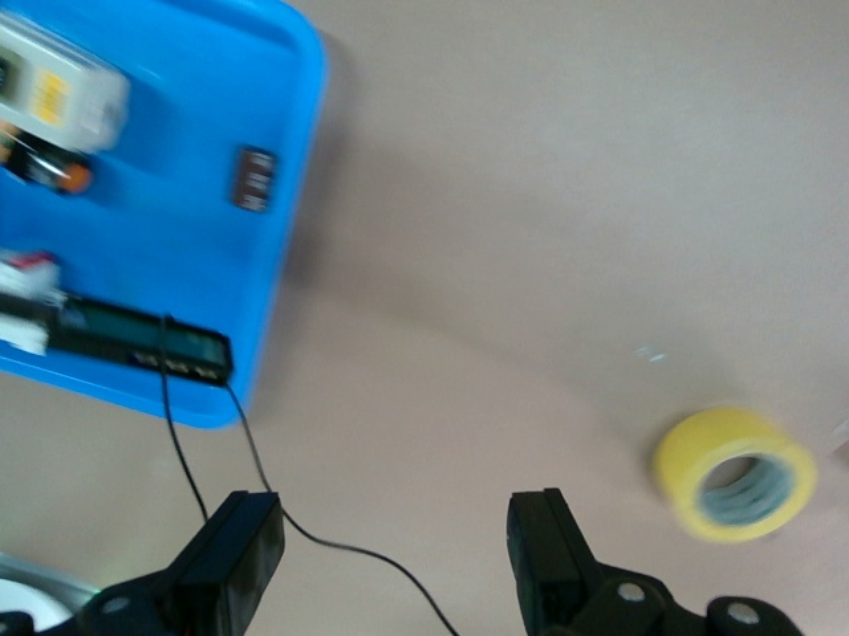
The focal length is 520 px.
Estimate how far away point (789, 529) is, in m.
0.498
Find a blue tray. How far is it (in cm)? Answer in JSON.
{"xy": [226, 73], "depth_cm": 36.2}
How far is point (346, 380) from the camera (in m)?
0.450
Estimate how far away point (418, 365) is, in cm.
44.2
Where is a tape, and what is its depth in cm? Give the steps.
Position in the image: (747, 509)
Edges: (701, 413), (771, 532)
Span in the image = sqrt((771 - 701)^2 + (532 - 413)^2) = 138 px
Physical span: about 12.1 cm
Distance = focal length * physical span / span in the image = 520 * 12.1 / 138 = 45.6 cm
